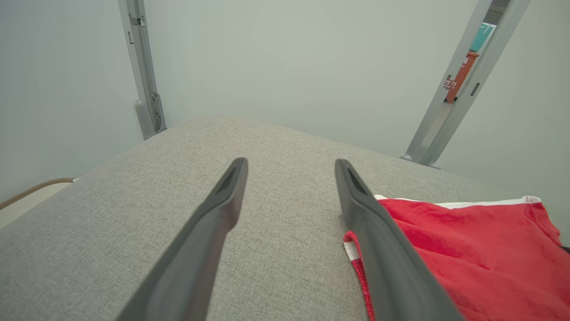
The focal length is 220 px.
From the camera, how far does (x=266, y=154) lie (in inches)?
14.25

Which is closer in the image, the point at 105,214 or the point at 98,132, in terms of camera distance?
the point at 105,214

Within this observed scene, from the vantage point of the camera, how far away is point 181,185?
0.939 ft

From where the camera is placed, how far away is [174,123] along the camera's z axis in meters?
0.929

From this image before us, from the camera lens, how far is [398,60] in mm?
581

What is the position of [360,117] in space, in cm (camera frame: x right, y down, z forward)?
(24.3, -11.6, 68.8)

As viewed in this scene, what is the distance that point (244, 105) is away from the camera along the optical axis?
2.592 feet

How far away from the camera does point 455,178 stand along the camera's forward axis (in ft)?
1.303

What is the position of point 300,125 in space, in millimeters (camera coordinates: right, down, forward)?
(56, -98, 764)

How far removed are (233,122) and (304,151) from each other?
17.7 cm

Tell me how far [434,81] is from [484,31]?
0.149 meters

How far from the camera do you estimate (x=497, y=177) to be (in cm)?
64.4

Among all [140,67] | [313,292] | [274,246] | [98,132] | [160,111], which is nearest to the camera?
[313,292]

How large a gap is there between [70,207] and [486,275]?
45.6cm

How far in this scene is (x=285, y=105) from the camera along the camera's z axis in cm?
74.6

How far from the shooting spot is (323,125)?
740mm

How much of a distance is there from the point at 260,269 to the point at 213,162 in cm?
18.1

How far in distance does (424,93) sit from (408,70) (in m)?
0.082

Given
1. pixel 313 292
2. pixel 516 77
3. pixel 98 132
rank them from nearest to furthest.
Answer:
pixel 313 292 < pixel 516 77 < pixel 98 132

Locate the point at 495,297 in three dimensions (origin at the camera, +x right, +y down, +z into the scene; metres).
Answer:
(0.186, 0.127, 0.178)

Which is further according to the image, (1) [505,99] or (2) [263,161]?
(1) [505,99]

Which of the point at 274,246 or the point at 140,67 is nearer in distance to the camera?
the point at 274,246
